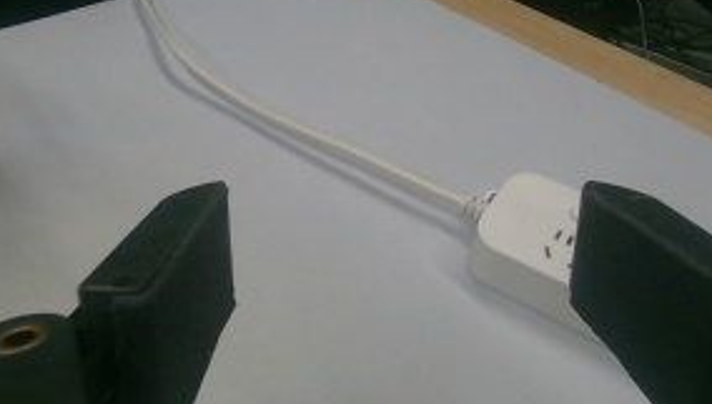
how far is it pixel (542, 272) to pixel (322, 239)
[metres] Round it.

0.12 meters.

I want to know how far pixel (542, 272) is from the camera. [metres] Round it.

0.27 meters.

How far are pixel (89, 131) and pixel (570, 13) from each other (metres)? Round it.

1.45 meters.

